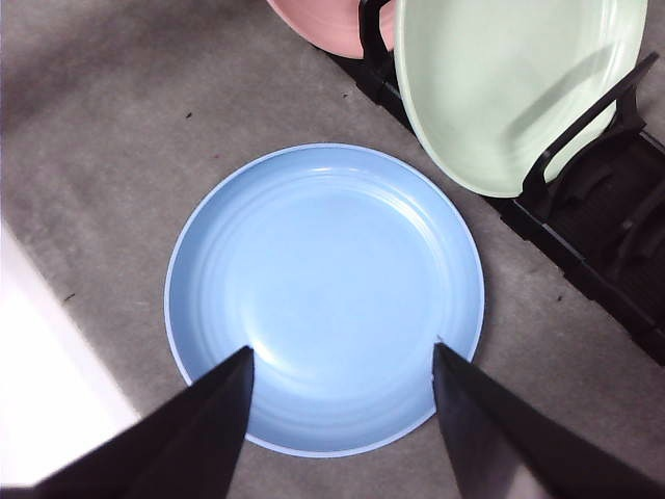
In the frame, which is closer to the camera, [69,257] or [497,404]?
[497,404]

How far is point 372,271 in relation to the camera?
1.042 ft

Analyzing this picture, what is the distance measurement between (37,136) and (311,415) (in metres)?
0.296

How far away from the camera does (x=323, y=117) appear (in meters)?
0.362

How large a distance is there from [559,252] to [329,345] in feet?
0.535

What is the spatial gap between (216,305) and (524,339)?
0.664 feet

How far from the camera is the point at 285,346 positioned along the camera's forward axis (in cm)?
30.4

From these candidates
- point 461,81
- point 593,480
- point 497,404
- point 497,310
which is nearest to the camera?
point 593,480

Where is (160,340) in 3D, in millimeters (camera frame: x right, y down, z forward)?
(-120, 61, 312)

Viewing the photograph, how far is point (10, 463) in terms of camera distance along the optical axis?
0.951 feet

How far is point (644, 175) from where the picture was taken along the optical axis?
0.329 meters

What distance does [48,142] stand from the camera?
0.361 m

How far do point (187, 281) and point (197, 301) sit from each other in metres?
0.015

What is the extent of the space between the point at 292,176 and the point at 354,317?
109 millimetres

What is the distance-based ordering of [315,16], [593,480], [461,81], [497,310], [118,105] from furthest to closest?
[118,105]
[315,16]
[497,310]
[461,81]
[593,480]

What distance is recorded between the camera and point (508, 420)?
82mm

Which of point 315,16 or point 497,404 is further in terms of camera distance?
point 315,16

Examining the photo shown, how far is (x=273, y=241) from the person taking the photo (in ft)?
1.069

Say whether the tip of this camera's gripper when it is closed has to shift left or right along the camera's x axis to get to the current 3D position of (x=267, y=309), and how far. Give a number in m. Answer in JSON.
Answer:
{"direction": "left", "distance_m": 0.050}

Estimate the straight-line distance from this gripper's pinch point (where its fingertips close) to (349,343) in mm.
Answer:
183

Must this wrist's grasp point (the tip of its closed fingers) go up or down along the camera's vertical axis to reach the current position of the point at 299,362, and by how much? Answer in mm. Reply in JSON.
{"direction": "down", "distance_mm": 44}

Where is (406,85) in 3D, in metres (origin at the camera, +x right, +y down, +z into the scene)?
(0.034, -0.085, 0.245)

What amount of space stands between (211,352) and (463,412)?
0.231 metres

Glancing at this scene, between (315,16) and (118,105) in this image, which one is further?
(118,105)

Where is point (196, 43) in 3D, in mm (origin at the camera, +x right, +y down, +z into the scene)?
(-118, -168, 386)

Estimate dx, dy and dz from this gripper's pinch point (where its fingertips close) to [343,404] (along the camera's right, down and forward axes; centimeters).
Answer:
(0.1, 6.7, 16.5)

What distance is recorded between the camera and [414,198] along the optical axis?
0.320 metres
